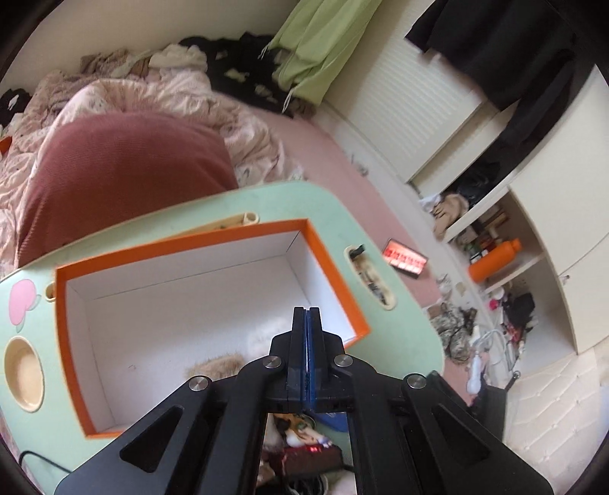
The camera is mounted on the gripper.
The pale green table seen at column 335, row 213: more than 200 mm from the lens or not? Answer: yes
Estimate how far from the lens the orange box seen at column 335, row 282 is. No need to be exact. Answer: About 21 cm.
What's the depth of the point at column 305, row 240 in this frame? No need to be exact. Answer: It's roughly 23 cm from the lens.
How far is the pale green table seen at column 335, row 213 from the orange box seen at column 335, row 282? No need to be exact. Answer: It's about 17 cm.
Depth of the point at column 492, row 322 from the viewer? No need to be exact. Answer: The camera is 60 cm from the point at column 492, row 322.
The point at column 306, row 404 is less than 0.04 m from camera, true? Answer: no
